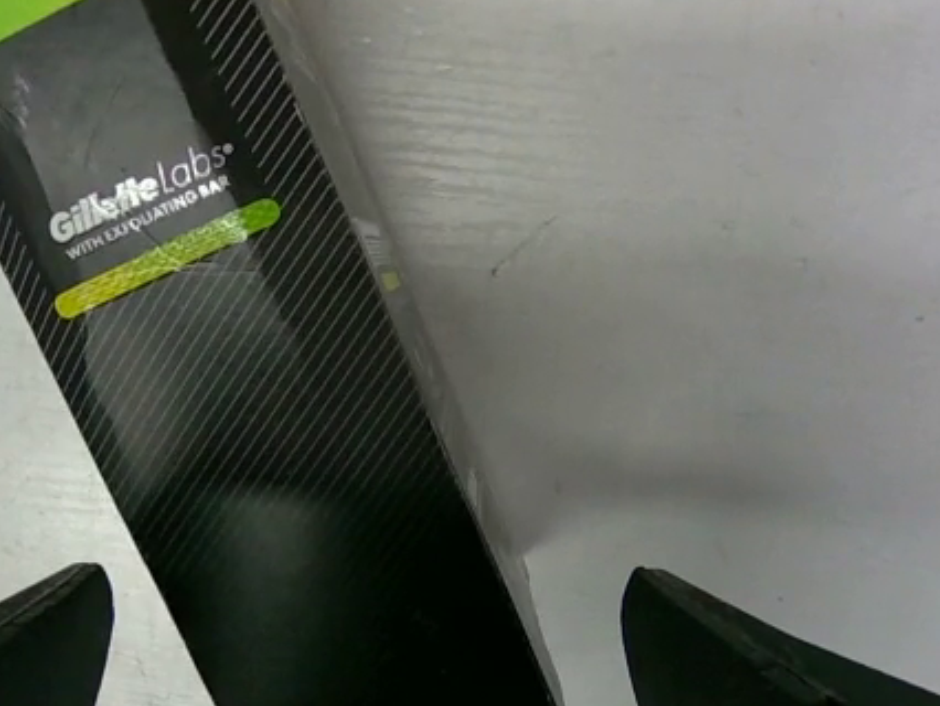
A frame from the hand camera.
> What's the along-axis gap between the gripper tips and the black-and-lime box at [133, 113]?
3.7 cm
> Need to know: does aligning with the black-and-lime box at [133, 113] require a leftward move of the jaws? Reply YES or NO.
YES
